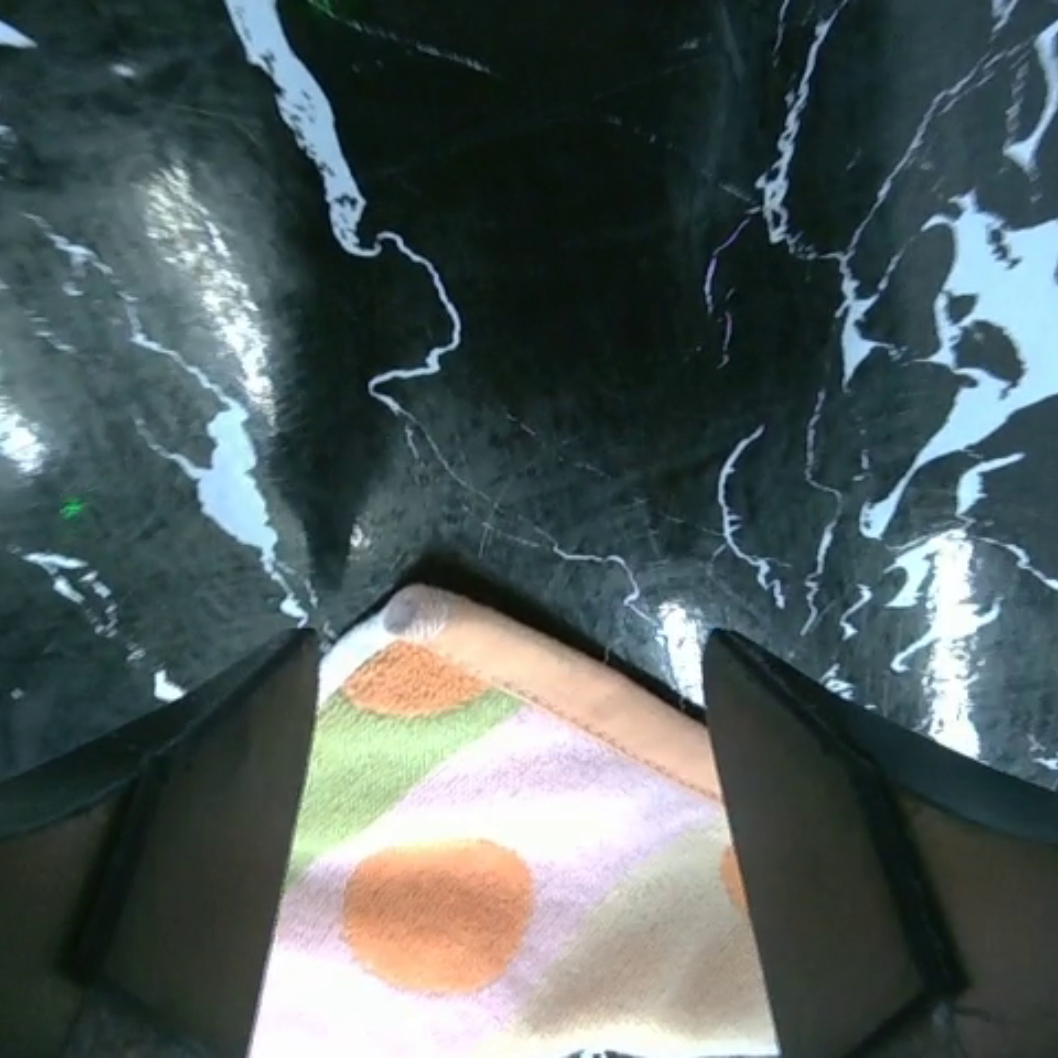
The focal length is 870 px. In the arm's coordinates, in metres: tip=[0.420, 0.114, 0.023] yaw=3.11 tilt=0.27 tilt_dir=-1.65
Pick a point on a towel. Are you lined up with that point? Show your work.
Towel: pixel (512, 887)
Going straight down, the gripper lands at: (507, 602)
Gap right in the image ≈ 0.000 m
Gap up in the image ≈ -0.089 m
Image right, in the arm's axes = (cos(yaw), sin(yaw)) = (cos(3.11), sin(3.11)) = (-1.000, 0.032)
Image up, in the arm's axes = (-sin(yaw), cos(yaw)) = (-0.032, -1.000)
Move = gap right × image right + gap up × image up = 0.000 × (-1.000, 0.032) + (-0.089) × (-0.032, -1.000) = (0.003, 0.089) m
New position = tip + move = (0.420, 0.114) + (0.003, 0.089) = (0.423, 0.203) m
Length of the move = √(0.003² + 0.089²) = 0.089 m
Lined up (within 0.02 m)? 0.089 ≥ 0.02, so no
